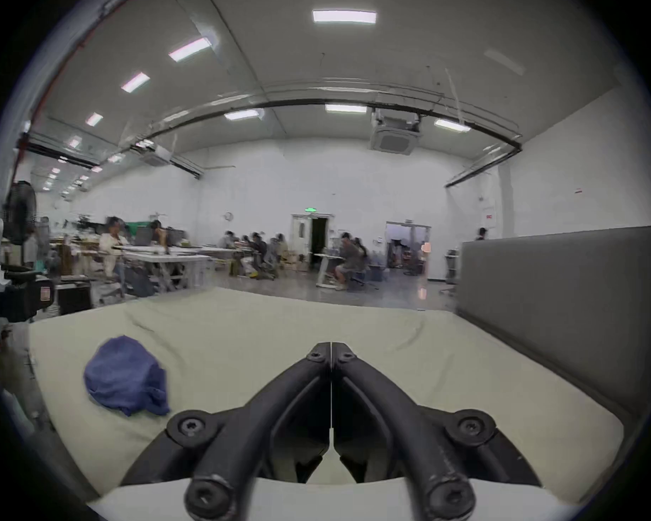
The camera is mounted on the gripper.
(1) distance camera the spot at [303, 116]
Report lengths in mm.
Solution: 5639 mm
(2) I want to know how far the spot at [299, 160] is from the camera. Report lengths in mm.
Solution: 7122 mm
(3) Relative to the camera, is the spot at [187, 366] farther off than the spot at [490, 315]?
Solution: no
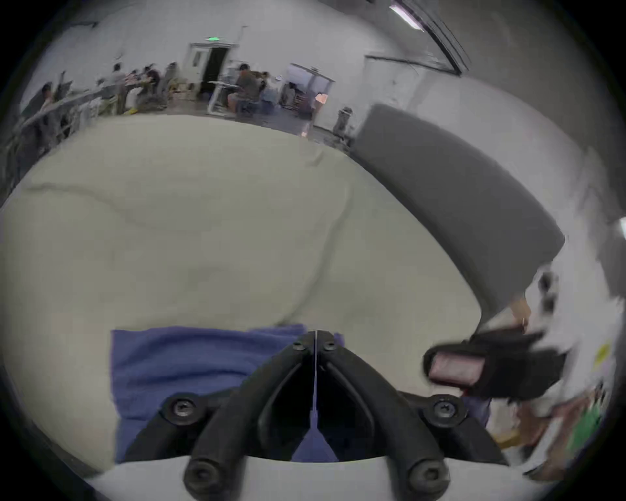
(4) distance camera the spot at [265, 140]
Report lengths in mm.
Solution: 785 mm
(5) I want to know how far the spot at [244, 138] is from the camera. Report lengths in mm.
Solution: 710 mm
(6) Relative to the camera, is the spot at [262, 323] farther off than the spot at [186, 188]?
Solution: no
